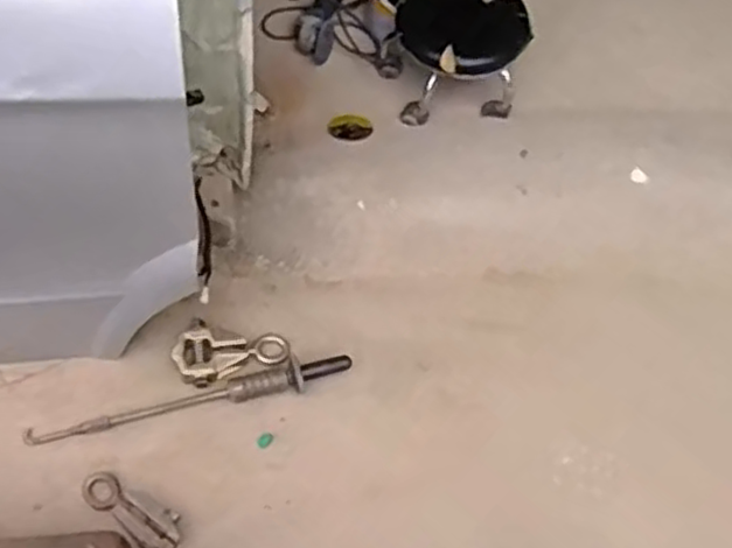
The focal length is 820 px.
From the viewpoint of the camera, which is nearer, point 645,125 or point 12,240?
point 12,240

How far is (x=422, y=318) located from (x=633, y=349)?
40.1cm

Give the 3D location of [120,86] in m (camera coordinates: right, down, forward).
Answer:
(-0.323, -0.246, 1.060)

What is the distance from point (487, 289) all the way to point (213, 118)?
611 millimetres

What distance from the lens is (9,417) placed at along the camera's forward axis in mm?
1368

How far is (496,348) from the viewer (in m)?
1.56

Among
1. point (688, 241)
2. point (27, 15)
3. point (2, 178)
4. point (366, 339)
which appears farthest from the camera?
point (688, 241)

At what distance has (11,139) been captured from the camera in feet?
3.59

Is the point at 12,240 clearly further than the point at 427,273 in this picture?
No

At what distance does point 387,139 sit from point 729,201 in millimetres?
699

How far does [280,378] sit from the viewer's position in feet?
4.77

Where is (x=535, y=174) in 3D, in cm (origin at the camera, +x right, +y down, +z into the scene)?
(33.5, -19.8, 171.7)

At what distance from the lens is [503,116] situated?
1.80 meters

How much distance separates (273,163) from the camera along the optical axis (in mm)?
1681

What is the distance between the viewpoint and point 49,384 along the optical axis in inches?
55.27

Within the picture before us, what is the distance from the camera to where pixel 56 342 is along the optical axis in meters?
1.39

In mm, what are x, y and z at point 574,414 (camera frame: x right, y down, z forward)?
(372, 256, 1521)

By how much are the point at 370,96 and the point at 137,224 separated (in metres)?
0.76

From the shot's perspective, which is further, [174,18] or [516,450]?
[516,450]

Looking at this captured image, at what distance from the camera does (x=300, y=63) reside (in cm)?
186.4

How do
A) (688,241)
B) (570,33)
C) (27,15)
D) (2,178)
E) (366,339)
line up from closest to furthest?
(27,15), (2,178), (366,339), (688,241), (570,33)

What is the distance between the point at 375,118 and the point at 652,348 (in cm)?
72.2

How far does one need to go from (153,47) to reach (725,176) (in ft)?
4.11
